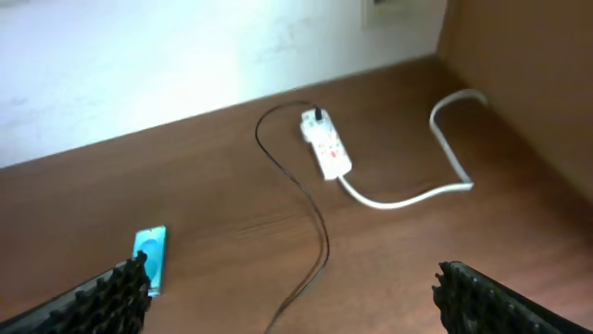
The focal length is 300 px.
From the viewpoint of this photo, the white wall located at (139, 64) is 72.3cm away.
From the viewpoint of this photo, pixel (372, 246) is 55.7cm away.
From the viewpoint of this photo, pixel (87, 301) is 6.7cm away.
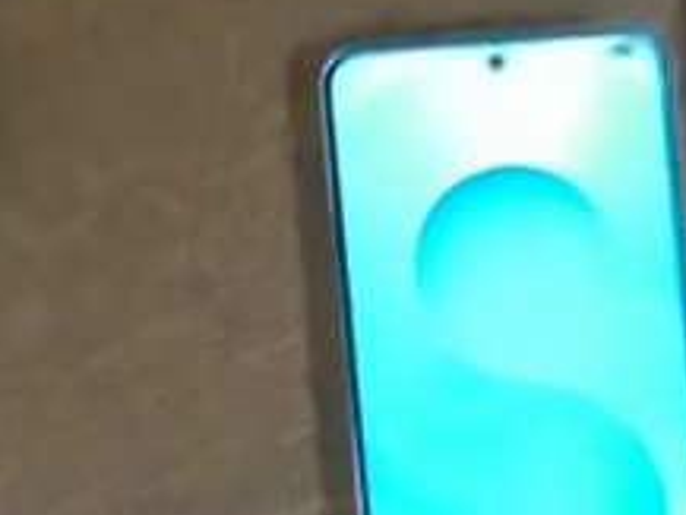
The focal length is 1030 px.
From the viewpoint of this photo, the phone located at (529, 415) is 20.5cm away.
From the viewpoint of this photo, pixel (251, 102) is 21.1cm away.
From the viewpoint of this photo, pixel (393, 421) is 20.3cm away.
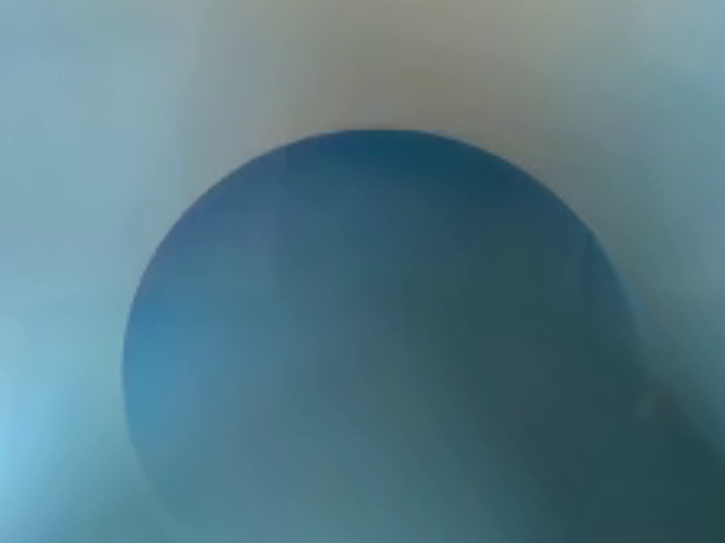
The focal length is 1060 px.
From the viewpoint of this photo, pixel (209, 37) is 7.7cm away.
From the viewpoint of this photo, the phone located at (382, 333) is 8.2cm away.
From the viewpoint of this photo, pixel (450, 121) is 7.8cm away.
